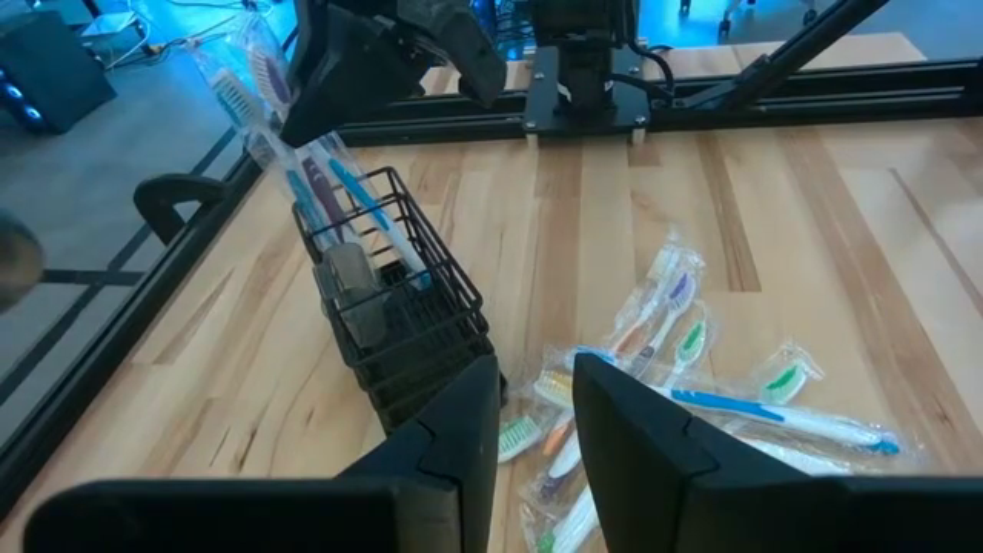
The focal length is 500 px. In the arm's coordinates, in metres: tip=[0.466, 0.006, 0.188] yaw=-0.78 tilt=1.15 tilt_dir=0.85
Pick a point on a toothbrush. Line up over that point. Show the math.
Toothbrush: pixel (837, 429)
Spot straight below the gripper: below the image
Error right in the image ≈ 0.152 m
Error up in the image ≈ 0.072 m
Image right, in the arm's axes = (cos(yaw), sin(yaw)) = (cos(-0.78), sin(-0.78)) = (0.711, -0.703)
Image up, in the arm's axes = (-sin(yaw), cos(yaw)) = (0.703, 0.711)
Move = error right × image right + error up × image up = 0.152 × (0.711, -0.703) + 0.072 × (0.703, 0.711) = (0.159, -0.056) m
Goal = tip + move = (0.466, 0.006) + (0.159, -0.056) = (0.625, -0.050) m
Length of the move = √(0.159² + (-0.056)²) = 0.169 m
Lined up to begin with (within 0.02 m)? 0.169 ≥ 0.02, so no
